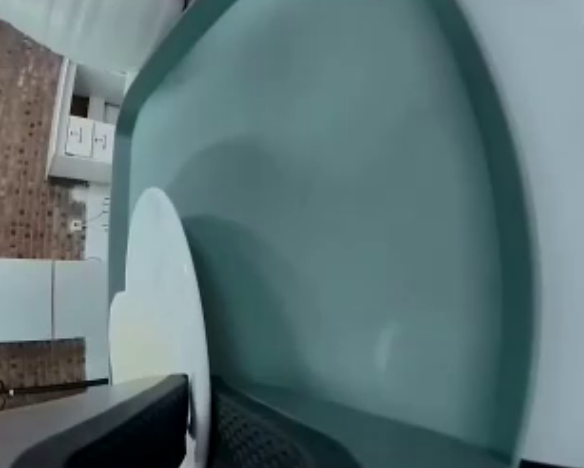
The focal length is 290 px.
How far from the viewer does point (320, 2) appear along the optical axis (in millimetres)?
101

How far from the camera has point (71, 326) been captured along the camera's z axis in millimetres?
1442

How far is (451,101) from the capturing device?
0.073 meters

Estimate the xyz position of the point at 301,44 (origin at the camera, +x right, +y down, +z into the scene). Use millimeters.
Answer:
(8, -75, 108)

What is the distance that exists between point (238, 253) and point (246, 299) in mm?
20

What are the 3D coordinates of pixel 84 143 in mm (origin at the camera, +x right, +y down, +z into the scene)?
(-1394, -660, 1602)

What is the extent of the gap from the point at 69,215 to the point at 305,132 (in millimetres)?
2590

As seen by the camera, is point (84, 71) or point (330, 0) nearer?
point (330, 0)

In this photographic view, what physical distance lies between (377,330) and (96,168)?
2.318m

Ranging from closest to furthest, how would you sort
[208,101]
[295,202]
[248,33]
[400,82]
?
[400,82] → [295,202] → [248,33] → [208,101]

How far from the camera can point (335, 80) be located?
98 mm

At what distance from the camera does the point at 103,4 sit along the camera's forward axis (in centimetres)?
13.2

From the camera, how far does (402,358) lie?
0.078 m

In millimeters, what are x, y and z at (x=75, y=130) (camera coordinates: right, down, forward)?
(-1442, -753, 1545)

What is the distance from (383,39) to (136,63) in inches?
7.43

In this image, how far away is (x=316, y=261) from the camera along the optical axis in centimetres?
10.0

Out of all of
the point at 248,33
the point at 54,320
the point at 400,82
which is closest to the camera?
the point at 400,82

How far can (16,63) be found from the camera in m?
1.560

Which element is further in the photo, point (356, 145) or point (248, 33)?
point (248, 33)

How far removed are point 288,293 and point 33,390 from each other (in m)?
2.325

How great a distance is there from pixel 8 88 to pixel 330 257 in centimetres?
302.0

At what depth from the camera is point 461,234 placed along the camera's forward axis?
0.236 feet

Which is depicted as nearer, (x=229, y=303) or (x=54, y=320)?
(x=229, y=303)
